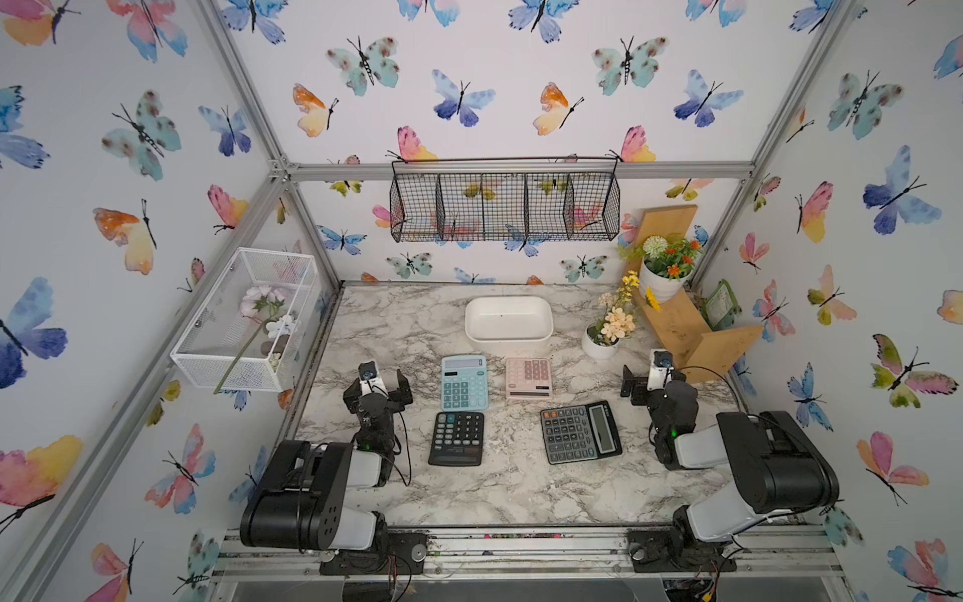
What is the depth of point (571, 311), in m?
1.17
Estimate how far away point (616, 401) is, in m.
0.97
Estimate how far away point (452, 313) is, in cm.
115.9
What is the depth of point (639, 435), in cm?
91.0
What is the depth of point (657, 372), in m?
0.82
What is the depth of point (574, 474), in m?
0.86
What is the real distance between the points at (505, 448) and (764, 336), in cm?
70.9
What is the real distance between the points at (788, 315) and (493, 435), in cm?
74.5
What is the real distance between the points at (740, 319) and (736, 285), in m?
0.10
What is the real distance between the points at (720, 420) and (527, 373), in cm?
52.3
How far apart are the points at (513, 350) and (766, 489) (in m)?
0.69
